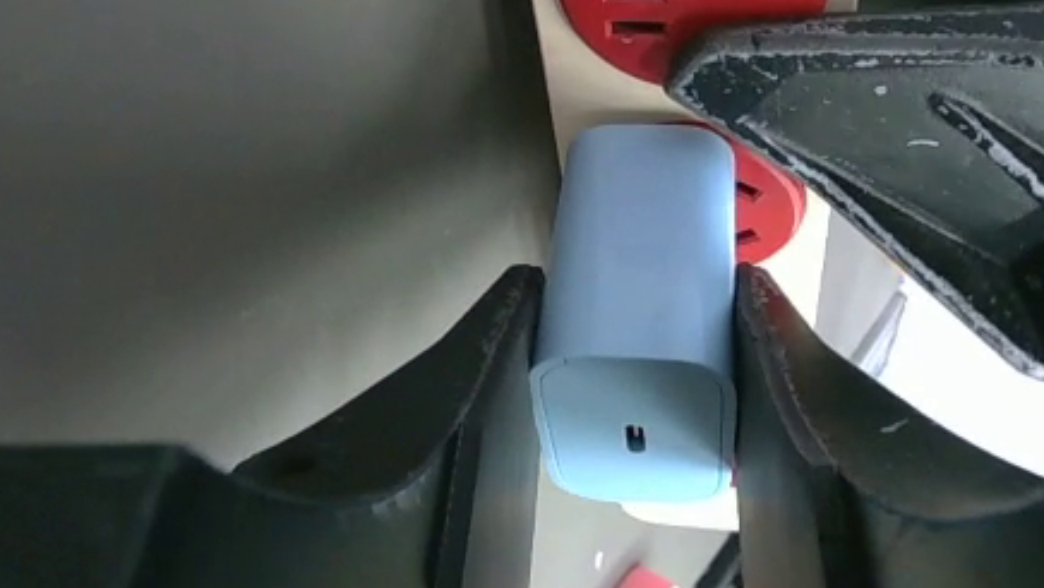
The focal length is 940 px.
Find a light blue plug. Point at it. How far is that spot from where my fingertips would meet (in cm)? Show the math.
Where the fingertips would meet: pixel (635, 290), depth ~ 14.9 cm
Light blue plug: pixel (634, 337), depth ~ 12.1 cm
Forward = object depth - fingertip depth = 12.1 - 14.9 = -2.8 cm
Right of the fingertips ~ 0.0 cm
Down from the fingertips ~ 0.2 cm
Total distance = sqrt(forward**2 + right**2 + down**2) = sqrt((-2.8)**2 + 0.0**2 + 0.2**2) = 2.8 cm
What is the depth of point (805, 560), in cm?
7.7
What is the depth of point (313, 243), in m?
0.13
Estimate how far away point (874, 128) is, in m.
0.13
